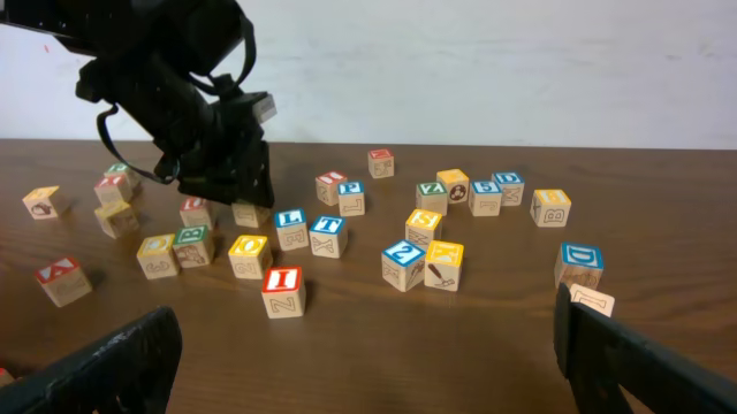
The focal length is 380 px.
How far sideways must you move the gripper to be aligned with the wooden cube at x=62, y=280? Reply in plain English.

The sideways correction needed to align the end effector with the wooden cube at x=62, y=280 is 27.1 cm left.

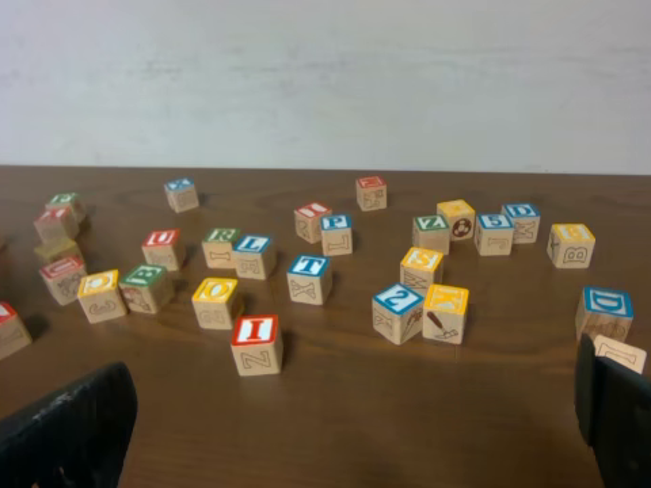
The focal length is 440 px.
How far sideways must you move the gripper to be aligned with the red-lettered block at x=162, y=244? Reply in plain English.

The sideways correction needed to align the end effector with the red-lettered block at x=162, y=244 is 18.2 cm left.

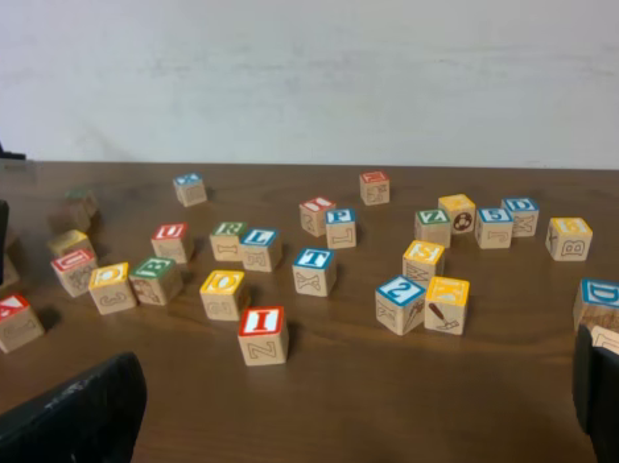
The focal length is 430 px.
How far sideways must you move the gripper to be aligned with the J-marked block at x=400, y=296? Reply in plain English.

The sideways correction needed to align the end effector with the J-marked block at x=400, y=296 is 3.2 cm right.

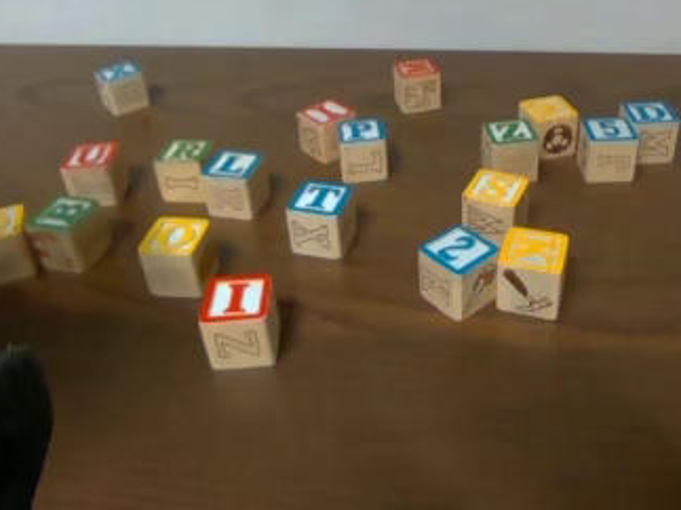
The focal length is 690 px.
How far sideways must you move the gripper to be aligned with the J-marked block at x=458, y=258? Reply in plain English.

The sideways correction needed to align the end effector with the J-marked block at x=458, y=258 is 3.2 cm right.

